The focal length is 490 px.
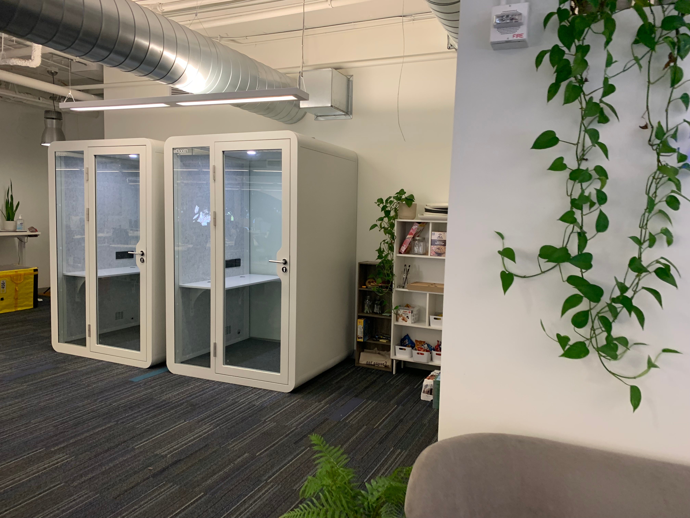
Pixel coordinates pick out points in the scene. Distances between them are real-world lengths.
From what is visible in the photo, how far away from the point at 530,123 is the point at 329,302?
3162 millimetres

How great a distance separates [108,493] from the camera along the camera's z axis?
8.39 ft

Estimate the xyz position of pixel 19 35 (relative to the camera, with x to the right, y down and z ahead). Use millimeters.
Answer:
(-1777, -1216, 2697)

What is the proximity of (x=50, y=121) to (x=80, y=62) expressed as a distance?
1.70 meters

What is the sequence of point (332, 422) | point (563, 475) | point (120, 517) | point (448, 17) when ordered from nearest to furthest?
point (563, 475), point (120, 517), point (448, 17), point (332, 422)

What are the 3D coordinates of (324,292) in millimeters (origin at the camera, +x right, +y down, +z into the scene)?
(-186, 298, 4457)

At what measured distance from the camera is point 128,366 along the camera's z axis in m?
4.63

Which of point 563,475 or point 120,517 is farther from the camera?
point 120,517

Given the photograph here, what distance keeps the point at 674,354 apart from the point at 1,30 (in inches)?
130

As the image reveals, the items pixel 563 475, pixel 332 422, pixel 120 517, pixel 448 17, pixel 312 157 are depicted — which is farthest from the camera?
pixel 312 157

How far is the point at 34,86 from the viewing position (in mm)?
5844

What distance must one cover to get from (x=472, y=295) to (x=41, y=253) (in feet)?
28.1

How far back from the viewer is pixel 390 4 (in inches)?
171

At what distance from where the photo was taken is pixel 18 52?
5.10 m

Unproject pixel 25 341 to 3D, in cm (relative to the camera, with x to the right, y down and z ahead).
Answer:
(-347, 89, 536)

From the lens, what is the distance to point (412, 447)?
316 centimetres

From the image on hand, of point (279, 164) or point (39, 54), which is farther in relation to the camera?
point (39, 54)

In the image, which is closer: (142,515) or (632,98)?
(632,98)

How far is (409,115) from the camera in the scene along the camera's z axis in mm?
4785

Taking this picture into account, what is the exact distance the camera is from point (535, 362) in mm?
1636

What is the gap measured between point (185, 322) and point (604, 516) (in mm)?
3762

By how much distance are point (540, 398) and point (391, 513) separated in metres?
0.61

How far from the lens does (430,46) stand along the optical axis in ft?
15.1
